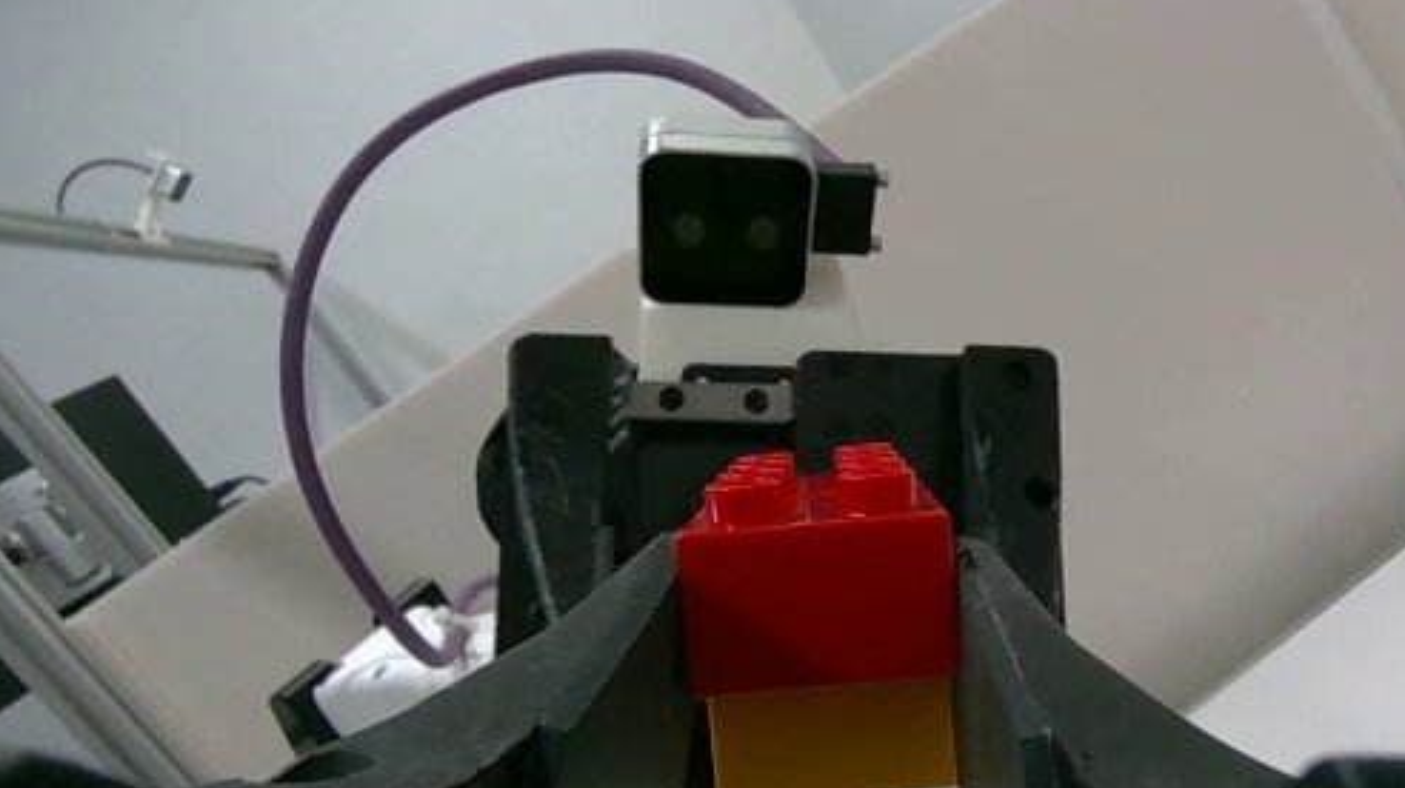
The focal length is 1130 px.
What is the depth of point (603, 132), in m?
2.287
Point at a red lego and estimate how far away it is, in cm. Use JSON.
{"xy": [821, 581], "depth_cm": 13.0}
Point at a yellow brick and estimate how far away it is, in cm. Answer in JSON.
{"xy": [863, 738], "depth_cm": 13.7}
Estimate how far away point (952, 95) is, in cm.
87.4
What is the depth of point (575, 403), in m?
0.240
